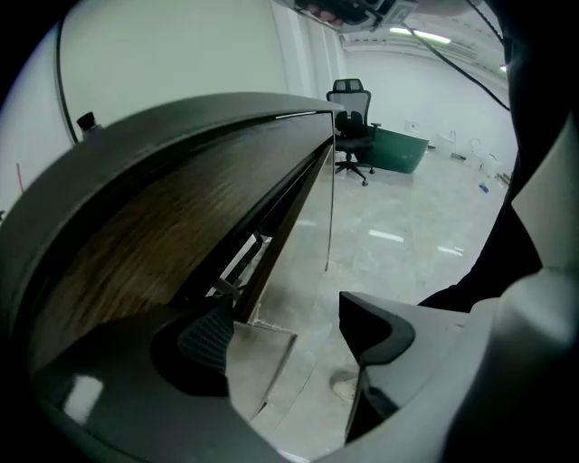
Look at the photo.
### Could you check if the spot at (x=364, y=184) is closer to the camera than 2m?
Yes.

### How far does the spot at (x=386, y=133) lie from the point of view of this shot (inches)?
Maybe 46.6in.

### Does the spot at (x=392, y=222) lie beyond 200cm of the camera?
No.

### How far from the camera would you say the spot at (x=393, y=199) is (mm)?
1047mm.

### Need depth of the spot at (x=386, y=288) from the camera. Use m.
Estimated at 0.595m.

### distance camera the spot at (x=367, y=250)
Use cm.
The depth is 77.4cm.

